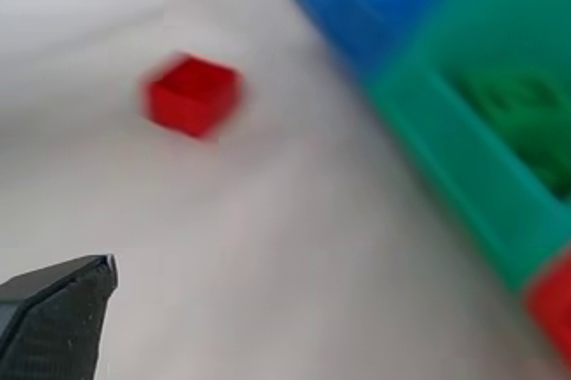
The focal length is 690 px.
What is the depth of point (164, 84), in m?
0.294
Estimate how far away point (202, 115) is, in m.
0.286
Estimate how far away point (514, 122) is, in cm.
24.0
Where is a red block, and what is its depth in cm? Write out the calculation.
Location: (193, 98)
Edge pixels: (143, 81), (233, 108)
Size in pixels = sqrt((233 - 143)**2 + (108 - 81)**2) = 94 px
Real size ~ 4.0 cm
Distance from the camera = focal length * real size / size in pixels = 690 * 4.0 / 94 = 29.4 cm
